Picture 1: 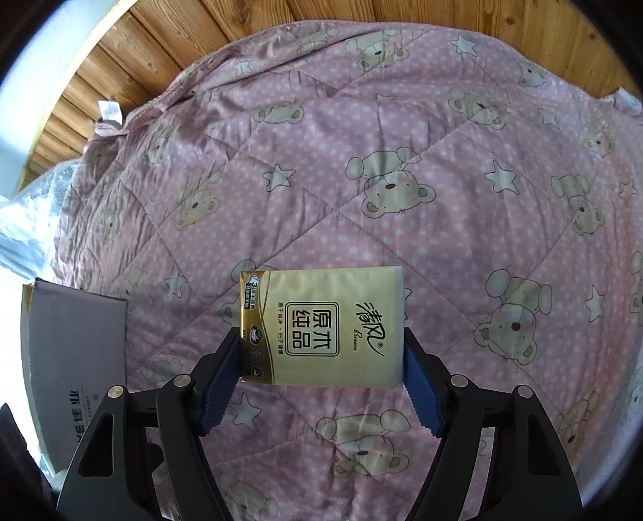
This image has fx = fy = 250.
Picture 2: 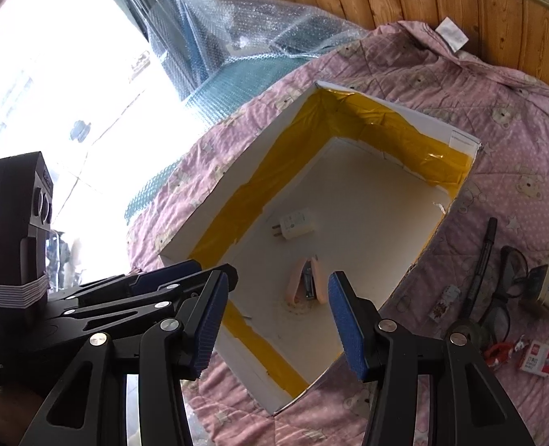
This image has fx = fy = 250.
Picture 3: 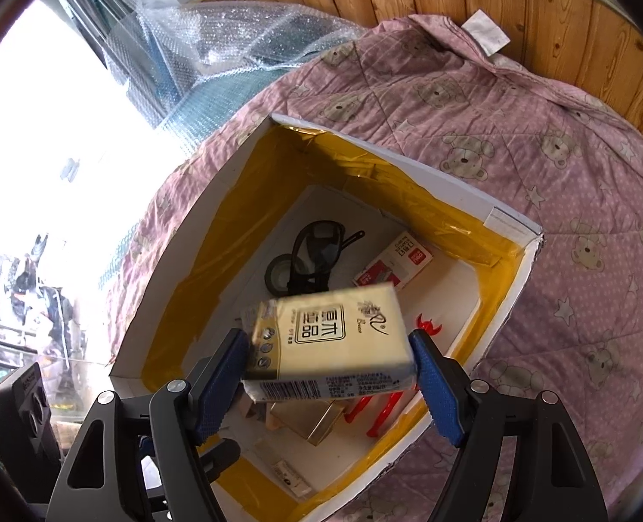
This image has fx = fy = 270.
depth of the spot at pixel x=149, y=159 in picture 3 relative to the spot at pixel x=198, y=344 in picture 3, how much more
From the camera, the spot at pixel x=149, y=159 in picture 3 is more distant than the spot at pixel x=198, y=344 in picture 3 by 9.8 inches.

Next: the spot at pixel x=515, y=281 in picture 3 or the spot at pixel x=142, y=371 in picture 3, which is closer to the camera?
Of the spot at pixel x=515, y=281 in picture 3 and the spot at pixel x=142, y=371 in picture 3, the camera is closer to the spot at pixel x=515, y=281 in picture 3.

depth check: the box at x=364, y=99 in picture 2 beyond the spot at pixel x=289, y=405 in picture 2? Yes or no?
yes

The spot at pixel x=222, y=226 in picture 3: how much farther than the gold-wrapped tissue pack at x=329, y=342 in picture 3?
The spot at pixel x=222, y=226 in picture 3 sits deeper in the scene than the gold-wrapped tissue pack at x=329, y=342 in picture 3, by 5.0 inches.

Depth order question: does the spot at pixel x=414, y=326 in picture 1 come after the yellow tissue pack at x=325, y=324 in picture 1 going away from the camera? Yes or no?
yes

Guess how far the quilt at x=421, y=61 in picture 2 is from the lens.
The distance between the lens and the quilt at x=421, y=61 in picture 2 is 14.2 inches.

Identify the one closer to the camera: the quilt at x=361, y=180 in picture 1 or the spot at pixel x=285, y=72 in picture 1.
In the comparison between the quilt at x=361, y=180 in picture 1 and the spot at pixel x=285, y=72 in picture 1, the closer to the camera is the quilt at x=361, y=180 in picture 1.

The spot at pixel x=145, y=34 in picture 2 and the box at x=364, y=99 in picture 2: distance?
Going straight from the spot at pixel x=145, y=34 in picture 2 to the box at x=364, y=99 in picture 2 covers 34.8 inches.

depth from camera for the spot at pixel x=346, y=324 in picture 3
Along the camera's viewing axis, the spot at pixel x=346, y=324 in picture 3 is 4.3 inches out.

